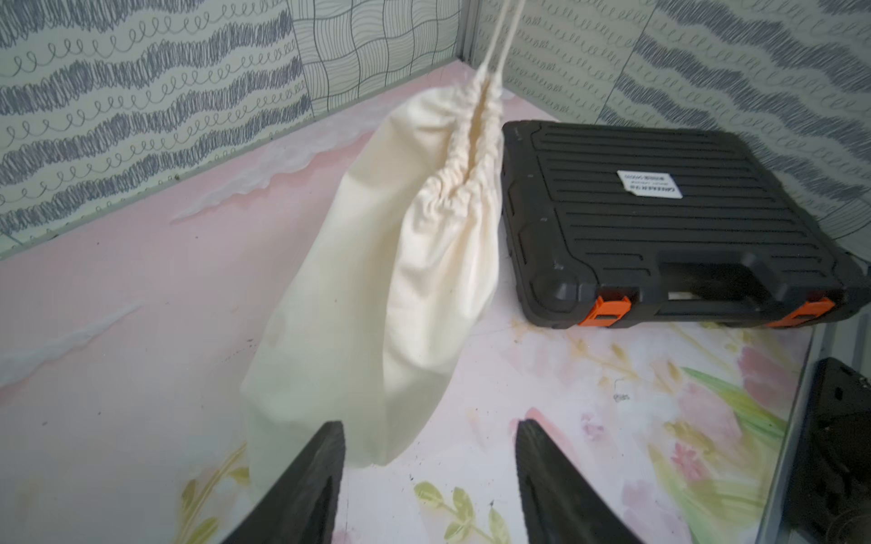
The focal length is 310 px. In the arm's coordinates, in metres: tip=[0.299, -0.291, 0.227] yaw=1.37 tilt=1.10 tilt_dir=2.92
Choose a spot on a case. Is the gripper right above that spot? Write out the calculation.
Case: at (660, 225)
Where the gripper would land: (423, 479)
Offset right in the image ≈ 0.266 m
Offset up in the image ≈ 0.218 m
Image right, in the arm's axes = (cos(yaw), sin(yaw)) = (cos(1.37), sin(1.37)) = (0.199, 0.980)
Image up, in the arm's axes = (-sin(yaw), cos(yaw)) = (-0.980, 0.199)
Move = offset right · image right + offset up · image up = 0.266 · (0.199, 0.980) + 0.218 · (-0.980, 0.199) = (-0.161, 0.304) m
Goal = tip + move = (0.299, -0.291) + (-0.161, 0.304) = (0.138, 0.013) m
Length of the move = √((-0.161)² + 0.304²) = 0.344 m
Lined up (within 0.02 m)? 0.344 ≥ 0.02, so no
